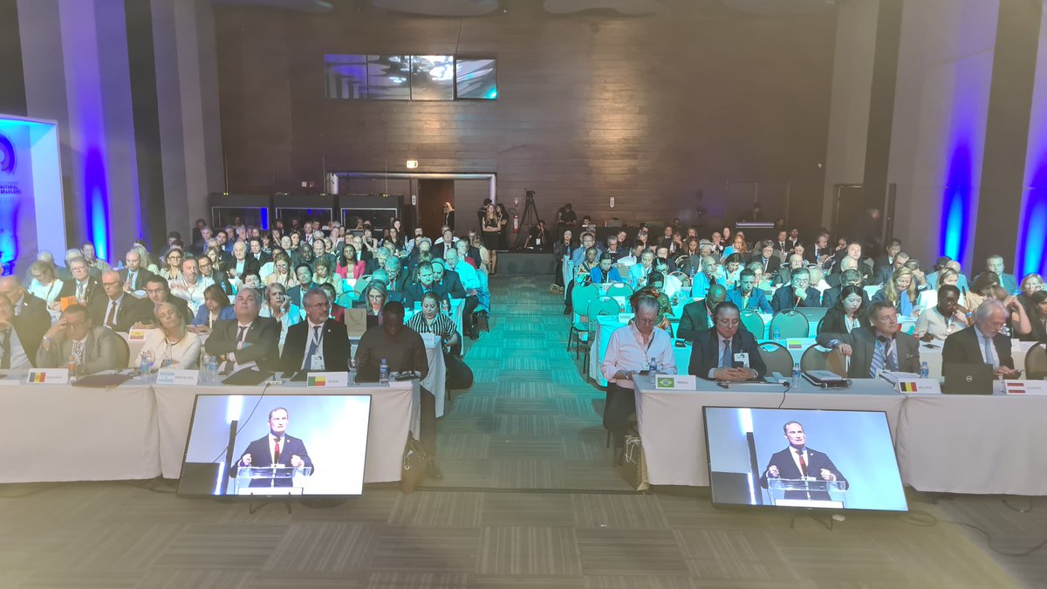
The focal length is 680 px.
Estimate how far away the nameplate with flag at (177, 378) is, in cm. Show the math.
Edge pixels: (156, 376), (199, 377)
True size ~ 27.8 cm
Apparent size = sqrt((199 - 156)**2 + (377 - 376)**2) = 43 px
Distance from the camera = focal length * true size / apparent size = 680 * 27.8 / 43 = 439.6 cm
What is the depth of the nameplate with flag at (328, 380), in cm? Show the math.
Edge pixels: (306, 379), (349, 379)
True size ~ 27.5 cm
Apparent size = 349 - 306 = 43 px
Distance from the camera = focal length * true size / apparent size = 680 * 27.5 / 43 = 434.9 cm
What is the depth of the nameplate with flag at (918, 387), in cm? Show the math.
Edge pixels: (896, 386), (940, 386)
True size ~ 28.3 cm
Apparent size = 940 - 896 = 44 px
Distance from the camera = focal length * true size / apparent size = 680 * 28.3 / 44 = 437.4 cm
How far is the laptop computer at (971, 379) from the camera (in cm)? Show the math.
Edge pixels: (942, 375), (994, 376)
True size ~ 33.4 cm
Apparent size = sqrt((994 - 942)**2 + (376 - 375)**2) = 52 px
Distance from the camera = focal length * true size / apparent size = 680 * 33.4 / 52 = 436.8 cm
